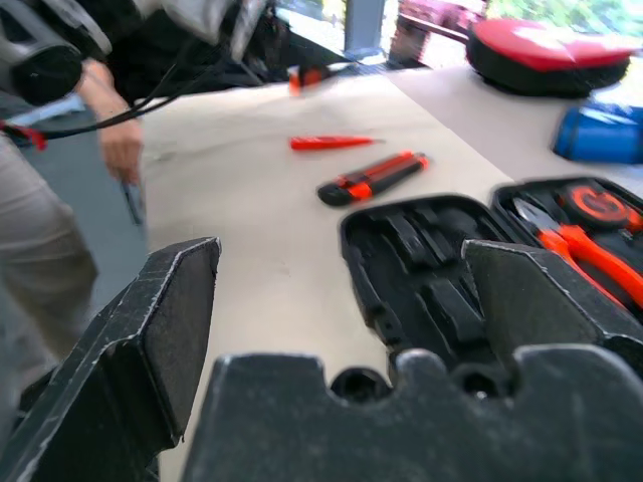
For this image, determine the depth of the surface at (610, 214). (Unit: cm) Relative to the camera, the surface at (610, 214) sits at a depth of 33.5 centimetres.
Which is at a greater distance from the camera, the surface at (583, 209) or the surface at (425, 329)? Seen from the camera, of the surface at (583, 209) and the surface at (425, 329) the further one is the surface at (583, 209).
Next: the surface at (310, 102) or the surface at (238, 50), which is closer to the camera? Comparing the surface at (310, 102) with the surface at (238, 50), the nearer to the camera is the surface at (238, 50).
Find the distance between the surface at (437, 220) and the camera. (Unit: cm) The camera sees the surface at (437, 220) at a depth of 33.7 centimetres.
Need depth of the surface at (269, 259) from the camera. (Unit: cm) The camera's distance to the surface at (269, 259) comes out to 32.8 centimetres.
